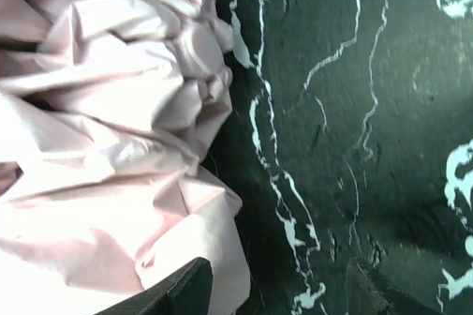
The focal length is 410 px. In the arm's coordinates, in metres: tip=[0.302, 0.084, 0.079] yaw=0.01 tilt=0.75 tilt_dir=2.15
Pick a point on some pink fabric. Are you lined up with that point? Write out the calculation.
Pink fabric: at (105, 207)
Where the gripper would land if lowered straight down: (339, 222)
Error right in the picture ≈ -0.079 m
Error up in the picture ≈ 0.015 m
Picture right, in the arm's axes = (cos(yaw), sin(yaw)) = (cos(0.01), sin(0.01)) = (1.000, 0.010)
Picture up, in the arm's axes = (-sin(yaw), cos(yaw)) = (-0.010, 1.000)
Move = error right × picture right + error up × picture up = -0.079 × (1.000, 0.010) + 0.015 × (-0.010, 1.000) = (-0.079, 0.014) m
Goal = tip + move = (0.302, 0.084) + (-0.079, 0.014) = (0.223, 0.098) m
Length of the move = √((-0.079)² + 0.014²) = 0.080 m
Lined up (within 0.02 m)? 0.080 ≥ 0.02, so no
